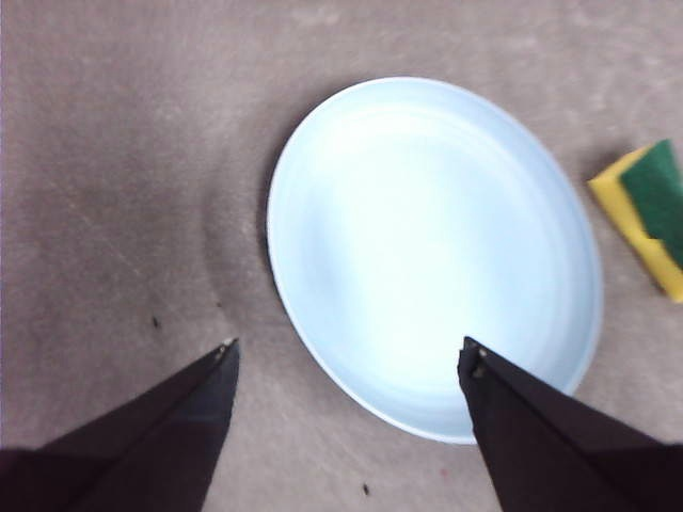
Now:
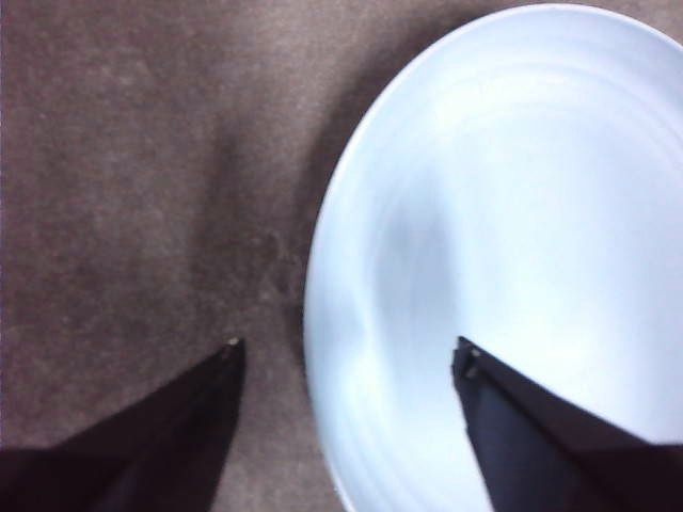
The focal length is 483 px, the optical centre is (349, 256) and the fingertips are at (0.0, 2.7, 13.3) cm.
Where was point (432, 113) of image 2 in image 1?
[329, 143]
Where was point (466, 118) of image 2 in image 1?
[352, 147]
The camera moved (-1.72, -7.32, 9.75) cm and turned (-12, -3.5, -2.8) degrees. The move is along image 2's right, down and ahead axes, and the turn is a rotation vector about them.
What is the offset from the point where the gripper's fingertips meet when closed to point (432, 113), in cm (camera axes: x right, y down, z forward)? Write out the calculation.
Same point in image 1: (329, 143)
Lens distortion: small
Without the rotation = (329, 143) rotated by (12, 3.5, 2.8) degrees = (367, 29)
Disparity in y = 29 - 113 = -84 px
Pixels from centre = 29 - 256 = -227 px
Depth = (focal length · move down - pixels from centre · move ahead) / disparity = (483 · (-7.32) - (-227) · 9.75) / (-84) = (-3535.56 - (-2213.25)) / (-84) = -1322.31 / (-84) = 15.7 cm
Right of the camera = (x - centre x) · depth / focal length = (432 - 349) · 15.7 / 483 = 2.7 cm
Down from the camera = (y - centre y) · depth / focal length = (113 - 256) · 15.7 / 483 = -4.6 cm
From the fingertips = (right, down, depth) - fingertips = (2.7, -4.6, 15.7) - (0.0, 2.7, 13.3) = (2.7, -7.3, 2.4) cm
If I closed now, would that point be between the fingertips? no
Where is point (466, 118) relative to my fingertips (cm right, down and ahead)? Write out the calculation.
Same point in image 1: (352, 147)
Lens distortion: small
Without the rotation = (352, 147) rotated by (12, 3.5, 2.8) degrees = (391, 34)
Disparity in y = 34 - 118 = -84 px
Pixels from centre = 34 - 256 = -222 px
Depth = (focal length · move down - pixels from centre · move ahead) / disparity = (483 · (-7.32) - (-222) · 9.75) / (-84) = (-3535.56 - (-2164.5)) / (-84) = -1371.06 / (-84) = 16.3 cm
Right of the camera = (x - centre x) · depth / focal length = (466 - 349) · 16.3 / 483 = 3.9 cm
Down from the camera = (y - centre y) · depth / focal length = (118 - 256) · 16.3 / 483 = -4.7 cm
From the fingertips = (right, down, depth) - fingertips = (3.9, -4.7, 16.3) - (0.0, 2.7, 13.3) = (3.9, -7.4, 3.0) cm
If I closed now, would that point be between the fingertips? no
